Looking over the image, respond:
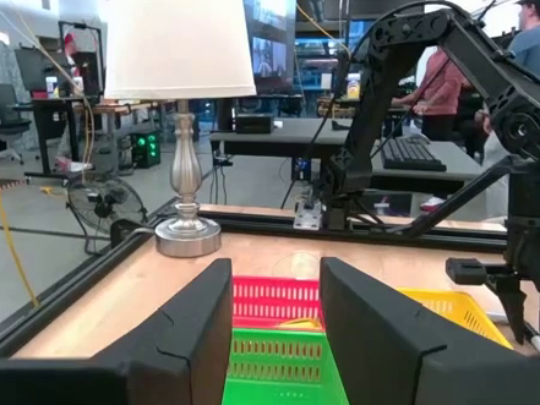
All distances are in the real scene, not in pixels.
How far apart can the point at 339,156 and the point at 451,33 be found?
28.0 cm

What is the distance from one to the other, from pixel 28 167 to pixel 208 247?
4514 millimetres

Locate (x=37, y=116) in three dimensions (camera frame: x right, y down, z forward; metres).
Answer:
(-2.498, -0.922, 4.025)

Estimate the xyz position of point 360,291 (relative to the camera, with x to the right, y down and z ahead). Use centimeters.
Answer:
(1.8, 1.8, 8.4)

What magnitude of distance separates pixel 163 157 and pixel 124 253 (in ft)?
15.588

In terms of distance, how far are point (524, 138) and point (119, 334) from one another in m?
0.547

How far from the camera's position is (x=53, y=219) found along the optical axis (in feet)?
10.994

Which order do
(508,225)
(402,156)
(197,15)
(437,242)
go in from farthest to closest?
(402,156)
(437,242)
(197,15)
(508,225)

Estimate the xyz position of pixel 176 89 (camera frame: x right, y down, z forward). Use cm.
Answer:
(-15.8, -19.0, 65.6)

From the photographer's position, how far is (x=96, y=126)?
13.853ft

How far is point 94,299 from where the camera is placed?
0.611 meters

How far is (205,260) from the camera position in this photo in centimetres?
77.1

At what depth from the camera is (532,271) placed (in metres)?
0.442

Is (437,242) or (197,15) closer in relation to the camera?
(197,15)

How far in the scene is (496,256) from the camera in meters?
0.814

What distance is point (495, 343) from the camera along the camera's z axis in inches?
2.52

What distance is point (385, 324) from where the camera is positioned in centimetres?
7.0

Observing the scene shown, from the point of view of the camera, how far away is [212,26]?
2.186 ft

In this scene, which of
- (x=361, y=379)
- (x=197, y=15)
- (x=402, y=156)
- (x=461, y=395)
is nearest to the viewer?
(x=461, y=395)

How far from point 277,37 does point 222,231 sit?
3.368ft

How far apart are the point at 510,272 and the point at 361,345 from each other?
1.622ft

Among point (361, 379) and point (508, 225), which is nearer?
point (361, 379)
